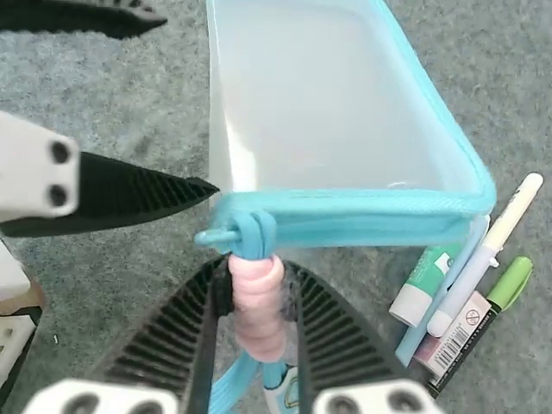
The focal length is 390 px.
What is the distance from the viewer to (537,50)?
1.033 ft

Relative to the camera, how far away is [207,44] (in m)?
0.275

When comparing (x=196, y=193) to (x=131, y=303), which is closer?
(x=196, y=193)

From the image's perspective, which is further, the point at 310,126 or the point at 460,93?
the point at 460,93

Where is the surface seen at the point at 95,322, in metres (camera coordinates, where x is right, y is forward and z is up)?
(-0.117, 0.241, -0.071)

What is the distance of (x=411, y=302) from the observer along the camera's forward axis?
0.249m

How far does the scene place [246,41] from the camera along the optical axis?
0.278 m

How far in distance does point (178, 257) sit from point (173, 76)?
0.407 feet

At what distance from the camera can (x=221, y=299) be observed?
0.388 feet

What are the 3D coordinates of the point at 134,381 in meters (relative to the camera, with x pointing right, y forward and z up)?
(-0.030, 0.078, -0.035)

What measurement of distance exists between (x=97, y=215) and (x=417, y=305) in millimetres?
201

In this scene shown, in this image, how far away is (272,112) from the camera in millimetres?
253

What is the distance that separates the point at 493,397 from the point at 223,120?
26.4 centimetres

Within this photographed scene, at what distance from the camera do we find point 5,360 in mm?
221

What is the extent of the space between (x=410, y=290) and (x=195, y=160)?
165mm

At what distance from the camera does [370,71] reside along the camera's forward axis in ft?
0.883

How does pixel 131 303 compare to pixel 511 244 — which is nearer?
pixel 131 303

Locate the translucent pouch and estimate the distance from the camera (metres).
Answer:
[328,104], 0.257 metres
